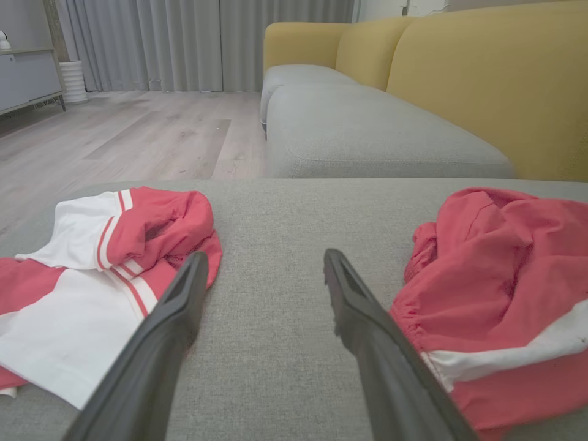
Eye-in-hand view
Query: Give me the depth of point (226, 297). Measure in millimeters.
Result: 241 millimeters
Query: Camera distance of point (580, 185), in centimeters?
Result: 52.6 centimeters
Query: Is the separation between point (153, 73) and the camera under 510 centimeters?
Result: Yes
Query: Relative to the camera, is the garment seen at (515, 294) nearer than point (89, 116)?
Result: Yes
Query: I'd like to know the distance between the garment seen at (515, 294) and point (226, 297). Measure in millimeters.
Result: 210 millimeters
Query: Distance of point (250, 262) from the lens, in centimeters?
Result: 28.0 centimeters
